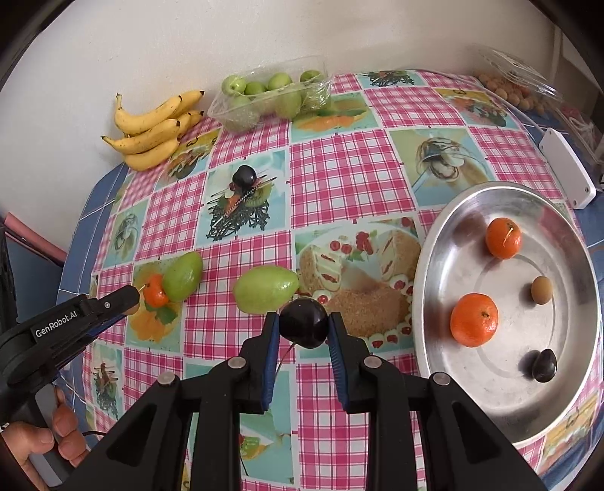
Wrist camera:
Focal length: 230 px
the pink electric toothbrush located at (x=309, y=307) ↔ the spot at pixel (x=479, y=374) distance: Pink electric toothbrush not found
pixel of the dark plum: (x=304, y=327)
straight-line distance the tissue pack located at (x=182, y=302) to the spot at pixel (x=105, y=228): Not in view
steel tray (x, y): (x=446, y=242)
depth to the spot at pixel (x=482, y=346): 14.0 centimetres
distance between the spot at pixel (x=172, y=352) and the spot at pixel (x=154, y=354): 3.4 centimetres
